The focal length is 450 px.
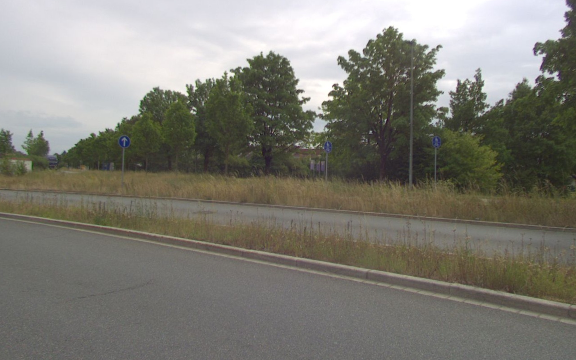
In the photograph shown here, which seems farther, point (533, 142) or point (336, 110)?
point (533, 142)

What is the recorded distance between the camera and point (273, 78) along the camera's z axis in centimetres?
3771

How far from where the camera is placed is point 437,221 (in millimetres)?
12029

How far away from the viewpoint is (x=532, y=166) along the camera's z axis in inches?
1634

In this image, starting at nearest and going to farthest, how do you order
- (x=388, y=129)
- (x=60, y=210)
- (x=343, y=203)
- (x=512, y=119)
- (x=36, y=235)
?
(x=36, y=235)
(x=60, y=210)
(x=343, y=203)
(x=388, y=129)
(x=512, y=119)

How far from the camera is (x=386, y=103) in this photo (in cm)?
2821

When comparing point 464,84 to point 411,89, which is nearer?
point 411,89

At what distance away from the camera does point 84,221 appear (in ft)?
36.0

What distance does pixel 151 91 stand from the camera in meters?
66.5

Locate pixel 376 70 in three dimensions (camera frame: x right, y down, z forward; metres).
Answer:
(5.48, -6.57, 27.37)

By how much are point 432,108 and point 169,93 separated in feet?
161

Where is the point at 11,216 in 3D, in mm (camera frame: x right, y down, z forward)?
(-7330, 952, 12072)

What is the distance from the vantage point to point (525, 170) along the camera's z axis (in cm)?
4114

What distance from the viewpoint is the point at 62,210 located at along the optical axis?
40.6 ft

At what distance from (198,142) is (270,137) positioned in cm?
1700

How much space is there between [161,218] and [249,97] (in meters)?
26.7

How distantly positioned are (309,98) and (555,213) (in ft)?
101

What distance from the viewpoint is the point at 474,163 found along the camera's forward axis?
82.5 ft

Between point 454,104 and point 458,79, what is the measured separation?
8.58 feet

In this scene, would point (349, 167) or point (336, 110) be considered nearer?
point (336, 110)

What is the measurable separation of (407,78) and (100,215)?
64.8 feet

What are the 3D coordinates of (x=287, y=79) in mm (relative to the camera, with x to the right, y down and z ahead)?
(6, -8508, 38970)

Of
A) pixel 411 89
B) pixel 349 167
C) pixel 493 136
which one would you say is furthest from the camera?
pixel 493 136
